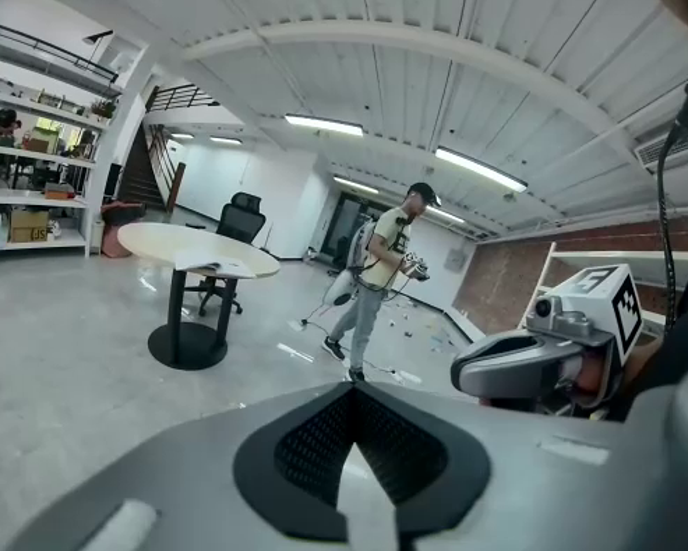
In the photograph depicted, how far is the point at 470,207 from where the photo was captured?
440.8 centimetres

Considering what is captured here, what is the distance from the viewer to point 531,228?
11.565 feet

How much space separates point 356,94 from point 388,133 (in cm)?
88.8

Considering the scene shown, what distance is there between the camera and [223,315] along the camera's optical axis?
1363 millimetres

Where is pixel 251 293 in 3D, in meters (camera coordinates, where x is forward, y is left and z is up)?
(2.552, 1.172, -0.226)

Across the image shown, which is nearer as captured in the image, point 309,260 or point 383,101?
point 383,101

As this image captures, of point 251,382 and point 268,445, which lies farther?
point 251,382

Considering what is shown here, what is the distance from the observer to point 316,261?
565.7cm

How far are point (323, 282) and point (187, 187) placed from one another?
4933 millimetres

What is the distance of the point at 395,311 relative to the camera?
4355 millimetres

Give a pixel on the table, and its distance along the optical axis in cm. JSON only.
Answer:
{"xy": [175, 240], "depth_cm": 98.1}

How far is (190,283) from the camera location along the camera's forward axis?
2048 mm

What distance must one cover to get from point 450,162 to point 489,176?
2.986 ft

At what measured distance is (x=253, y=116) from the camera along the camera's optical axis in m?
3.41

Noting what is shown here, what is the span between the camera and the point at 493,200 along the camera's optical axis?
3.48 m

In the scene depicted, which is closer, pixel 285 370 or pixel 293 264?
pixel 285 370

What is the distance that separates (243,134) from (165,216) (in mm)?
2848

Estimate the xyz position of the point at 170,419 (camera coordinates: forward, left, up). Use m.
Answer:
(0.721, 0.838, -0.687)
